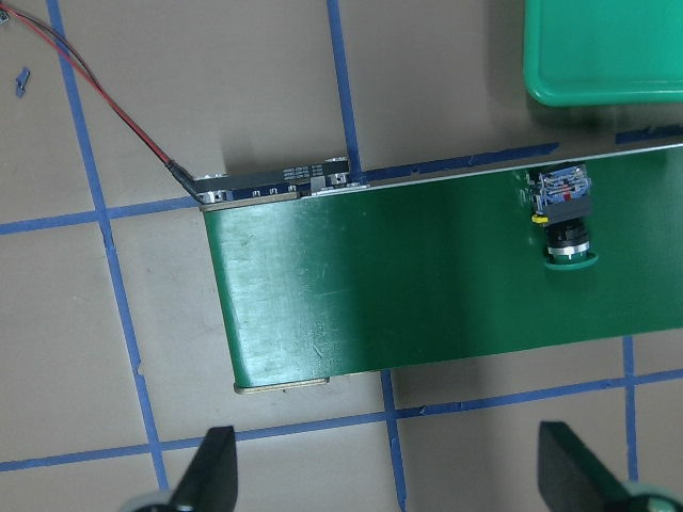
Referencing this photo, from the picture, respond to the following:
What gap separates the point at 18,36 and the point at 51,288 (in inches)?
8.93

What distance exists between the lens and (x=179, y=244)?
0.464 metres

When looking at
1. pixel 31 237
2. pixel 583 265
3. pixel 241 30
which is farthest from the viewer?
pixel 31 237

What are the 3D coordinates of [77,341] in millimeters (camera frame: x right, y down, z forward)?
(-259, 81, 480)

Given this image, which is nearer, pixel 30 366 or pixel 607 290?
pixel 607 290

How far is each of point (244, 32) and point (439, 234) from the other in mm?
244

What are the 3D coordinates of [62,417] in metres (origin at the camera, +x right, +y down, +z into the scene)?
(-0.282, 0.160, 0.494)

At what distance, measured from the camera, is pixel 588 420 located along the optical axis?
0.499m

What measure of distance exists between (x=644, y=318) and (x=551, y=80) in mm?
219

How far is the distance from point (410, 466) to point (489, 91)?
14.72 inches

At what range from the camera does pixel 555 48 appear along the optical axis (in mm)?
434

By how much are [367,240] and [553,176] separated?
0.150m

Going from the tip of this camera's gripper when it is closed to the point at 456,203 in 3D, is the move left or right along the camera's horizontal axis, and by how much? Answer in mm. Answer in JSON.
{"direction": "right", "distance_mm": 75}

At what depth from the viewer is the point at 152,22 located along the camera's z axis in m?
0.430

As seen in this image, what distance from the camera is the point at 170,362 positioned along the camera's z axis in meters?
0.484

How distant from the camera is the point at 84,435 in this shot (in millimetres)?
498

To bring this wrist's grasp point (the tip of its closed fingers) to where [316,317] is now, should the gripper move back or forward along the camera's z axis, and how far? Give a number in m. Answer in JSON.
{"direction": "forward", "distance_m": 0.243}

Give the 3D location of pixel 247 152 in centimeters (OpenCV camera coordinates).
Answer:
(-8.8, -9.6, 45.0)

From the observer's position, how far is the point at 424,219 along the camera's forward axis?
390 mm

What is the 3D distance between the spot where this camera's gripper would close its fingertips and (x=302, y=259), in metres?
0.246

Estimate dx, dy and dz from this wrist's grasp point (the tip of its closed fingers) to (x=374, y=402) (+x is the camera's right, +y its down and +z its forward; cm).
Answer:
(1.7, 8.7, 33.3)

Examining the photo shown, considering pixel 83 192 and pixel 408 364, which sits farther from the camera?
pixel 83 192

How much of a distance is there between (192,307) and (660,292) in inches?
16.13

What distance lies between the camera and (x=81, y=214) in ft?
1.503

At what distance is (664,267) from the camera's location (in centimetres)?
40.0

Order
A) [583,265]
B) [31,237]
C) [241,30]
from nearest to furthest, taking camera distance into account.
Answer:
[583,265]
[241,30]
[31,237]
